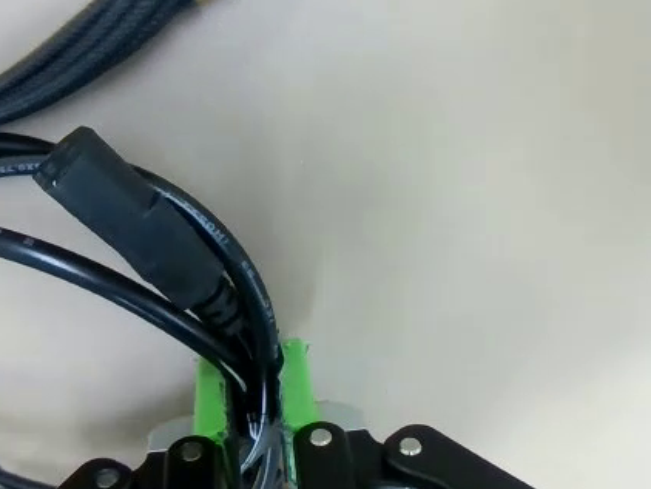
### What is the distance between the camera and the held coil near (233, 312) (cm)? Roughly is fine.
It's roughly 13 cm from the lens.

### The surface at (275, 0) is how far from the camera (cm)? Roughly is fine.
Depth: 13 cm.

### The surface at (391, 323) and the held coil near (233, 312): distance (cm)? Roughly is fine.
Best guess: 6 cm.

### What's the depth of the surface at (441, 233) in this frame (cm)? Roughly is fine.
It's about 16 cm away.

### Looking at this photo, is the surface at (28, 22) or the surface at (596, 102) farther from where the picture was taken?
The surface at (596, 102), it's more distant.

### Along the viewing direction, how far away is the surface at (517, 445) (cm)? Roughly is fine.
21 cm.

### Distance of the surface at (128, 418) from the lens (cm)? Roughly is fine.
Roughly 18 cm from the viewpoint.

